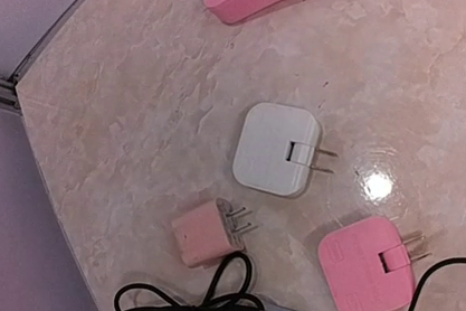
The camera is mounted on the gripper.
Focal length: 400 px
Hey, can you tell me if the pink plug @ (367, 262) is narrower than 3 cm? Answer: nope
Which way should someone move the pink plug so it appears centred left-to-right in the photo, with the camera unchanged? Answer: left
